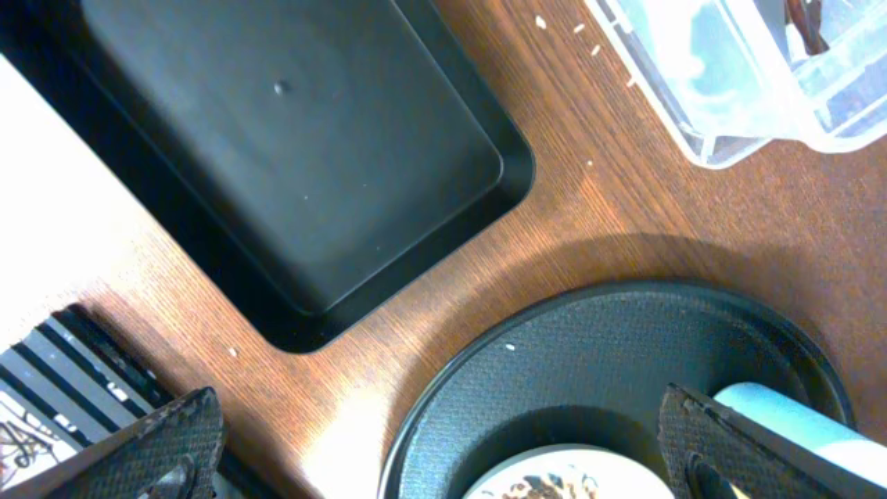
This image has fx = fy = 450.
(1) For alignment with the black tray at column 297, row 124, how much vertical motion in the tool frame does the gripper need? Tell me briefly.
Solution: Looks like 0.02 m up.
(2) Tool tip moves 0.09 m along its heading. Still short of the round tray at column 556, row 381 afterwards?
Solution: yes
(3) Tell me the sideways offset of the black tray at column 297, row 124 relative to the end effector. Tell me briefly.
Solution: Approximately 0.09 m to the left.
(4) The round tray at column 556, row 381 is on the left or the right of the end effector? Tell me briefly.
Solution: Looks like right.
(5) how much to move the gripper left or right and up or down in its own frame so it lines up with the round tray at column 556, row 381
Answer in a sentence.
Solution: You'd move 0.08 m to the right and 0.16 m down.
